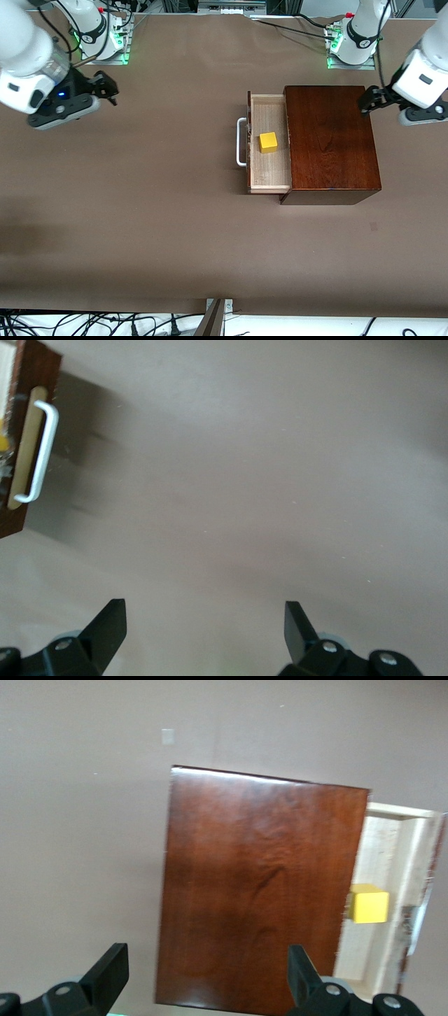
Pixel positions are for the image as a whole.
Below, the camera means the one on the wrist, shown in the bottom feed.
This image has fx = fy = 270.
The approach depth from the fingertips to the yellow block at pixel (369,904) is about 0.246 metres.
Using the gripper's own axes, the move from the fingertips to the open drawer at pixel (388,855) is 0.282 metres right, 0.030 metres up and 0.290 metres forward.
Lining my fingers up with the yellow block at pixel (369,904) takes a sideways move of 0.229 metres right.
